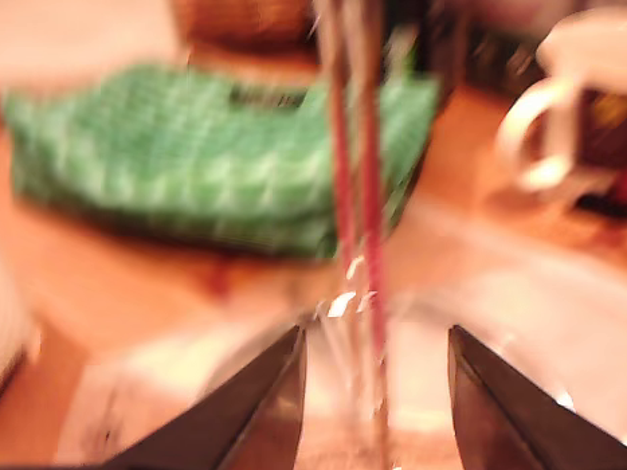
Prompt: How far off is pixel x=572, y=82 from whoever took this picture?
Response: 0.260 meters

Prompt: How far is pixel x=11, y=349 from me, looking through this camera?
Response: 0.258 meters

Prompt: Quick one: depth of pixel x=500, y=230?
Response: 0.299 meters

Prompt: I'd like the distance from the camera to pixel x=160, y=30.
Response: 0.442 meters

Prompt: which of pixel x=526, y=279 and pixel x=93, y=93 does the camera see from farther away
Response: Pixel x=93, y=93

